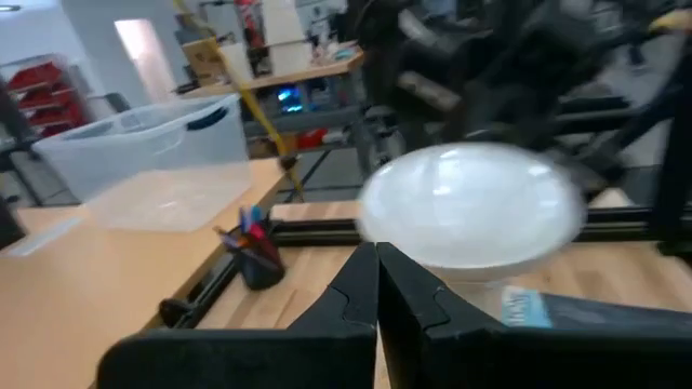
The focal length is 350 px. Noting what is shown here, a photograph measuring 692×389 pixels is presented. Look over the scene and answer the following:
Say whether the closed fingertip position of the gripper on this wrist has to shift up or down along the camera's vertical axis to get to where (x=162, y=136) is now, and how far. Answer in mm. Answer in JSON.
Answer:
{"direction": "up", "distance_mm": 140}

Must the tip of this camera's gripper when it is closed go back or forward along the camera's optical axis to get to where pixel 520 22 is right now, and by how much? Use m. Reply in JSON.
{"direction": "forward", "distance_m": 0.152}

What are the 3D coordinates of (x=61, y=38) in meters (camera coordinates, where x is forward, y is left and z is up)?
(3.829, 3.182, 1.750)

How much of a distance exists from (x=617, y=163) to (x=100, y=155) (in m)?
0.899

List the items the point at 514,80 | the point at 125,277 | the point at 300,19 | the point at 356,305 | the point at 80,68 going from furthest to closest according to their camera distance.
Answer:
the point at 80,68 > the point at 300,19 > the point at 125,277 > the point at 514,80 > the point at 356,305

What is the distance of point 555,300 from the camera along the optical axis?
453 millimetres

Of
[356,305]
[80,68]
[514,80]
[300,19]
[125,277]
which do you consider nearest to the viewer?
[356,305]

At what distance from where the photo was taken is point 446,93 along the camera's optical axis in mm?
287

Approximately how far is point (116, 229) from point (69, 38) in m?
4.266

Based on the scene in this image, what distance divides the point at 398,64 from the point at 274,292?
1.465 feet

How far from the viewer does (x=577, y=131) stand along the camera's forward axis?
0.810 metres

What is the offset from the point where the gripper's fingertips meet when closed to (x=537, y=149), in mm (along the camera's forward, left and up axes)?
(167, -140, 56)

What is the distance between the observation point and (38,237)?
99.3cm

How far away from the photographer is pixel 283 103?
91.13 inches

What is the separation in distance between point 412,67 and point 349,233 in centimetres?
43.4

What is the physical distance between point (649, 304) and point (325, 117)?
180.2cm

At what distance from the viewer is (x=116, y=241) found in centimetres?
86.7

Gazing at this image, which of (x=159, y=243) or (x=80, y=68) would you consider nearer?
(x=159, y=243)

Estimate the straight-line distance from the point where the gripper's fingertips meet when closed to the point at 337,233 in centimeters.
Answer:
58.3

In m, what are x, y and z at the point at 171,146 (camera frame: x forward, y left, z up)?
(0.727, 0.370, 0.105)

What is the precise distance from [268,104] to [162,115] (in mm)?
1460

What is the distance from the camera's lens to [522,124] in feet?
0.901

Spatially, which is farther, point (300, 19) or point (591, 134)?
point (300, 19)

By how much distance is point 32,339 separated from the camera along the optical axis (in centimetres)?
59.6

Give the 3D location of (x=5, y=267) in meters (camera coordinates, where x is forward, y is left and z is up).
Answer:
(0.857, 0.847, -0.175)

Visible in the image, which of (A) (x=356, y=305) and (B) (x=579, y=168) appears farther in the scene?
(B) (x=579, y=168)

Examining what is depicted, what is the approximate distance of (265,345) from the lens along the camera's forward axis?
0.035 m
